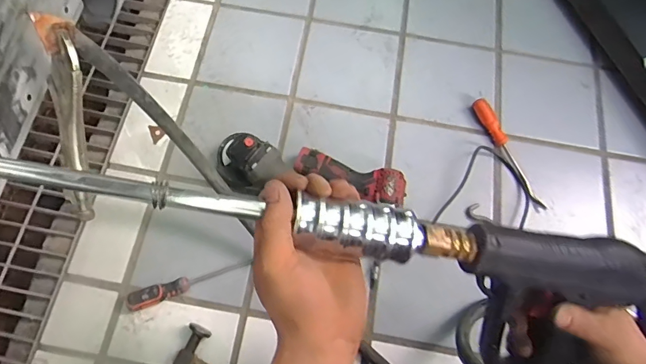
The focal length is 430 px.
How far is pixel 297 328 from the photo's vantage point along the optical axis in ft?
0.979

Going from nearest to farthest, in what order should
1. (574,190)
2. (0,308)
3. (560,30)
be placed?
(0,308), (574,190), (560,30)

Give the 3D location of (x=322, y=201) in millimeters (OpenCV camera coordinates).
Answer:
(-1, 15, 335)

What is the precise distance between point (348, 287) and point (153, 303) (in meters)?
0.486

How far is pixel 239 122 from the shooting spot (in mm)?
872

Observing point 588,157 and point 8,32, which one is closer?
point 8,32

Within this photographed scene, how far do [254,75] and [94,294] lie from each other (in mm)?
524

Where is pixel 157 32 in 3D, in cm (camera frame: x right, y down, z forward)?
(-37.0, -33.3, 93.5)

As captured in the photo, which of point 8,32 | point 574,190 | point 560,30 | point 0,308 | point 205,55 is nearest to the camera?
point 8,32

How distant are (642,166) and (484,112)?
0.317 metres

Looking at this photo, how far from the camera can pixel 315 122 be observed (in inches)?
34.49

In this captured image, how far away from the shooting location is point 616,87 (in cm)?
95.2

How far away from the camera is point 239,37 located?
37.59 inches

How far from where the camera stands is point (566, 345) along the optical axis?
434 mm

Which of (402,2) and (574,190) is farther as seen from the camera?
(402,2)

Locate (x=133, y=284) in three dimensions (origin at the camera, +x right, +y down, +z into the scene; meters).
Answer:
(-0.327, 0.176, 0.735)

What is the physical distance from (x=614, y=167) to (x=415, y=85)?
41.3cm

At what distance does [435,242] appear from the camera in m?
0.354

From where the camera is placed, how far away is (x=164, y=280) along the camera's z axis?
745mm

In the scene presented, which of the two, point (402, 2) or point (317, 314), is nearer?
point (317, 314)

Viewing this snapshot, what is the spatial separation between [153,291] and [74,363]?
16.3cm

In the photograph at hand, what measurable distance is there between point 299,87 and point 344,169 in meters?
0.227

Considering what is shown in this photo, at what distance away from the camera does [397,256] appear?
0.350 metres
